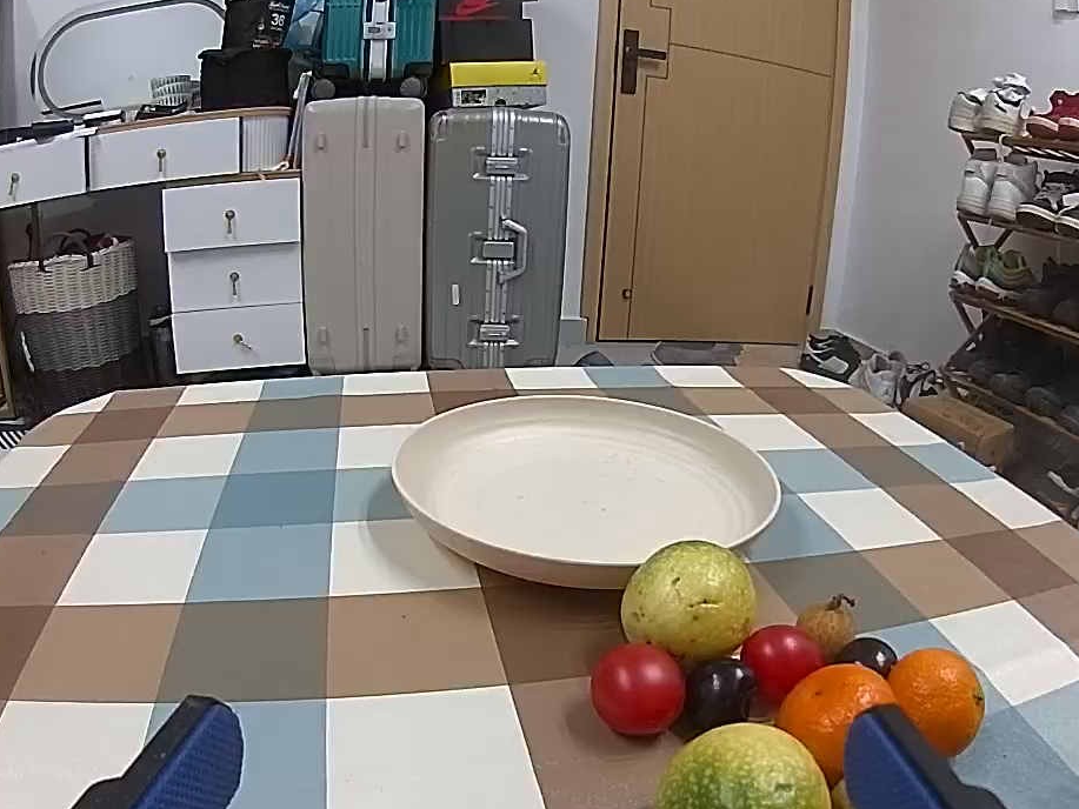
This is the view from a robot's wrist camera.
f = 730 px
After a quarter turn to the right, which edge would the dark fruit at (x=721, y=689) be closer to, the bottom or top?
Bottom
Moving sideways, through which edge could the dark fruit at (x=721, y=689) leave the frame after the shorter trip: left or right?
Right
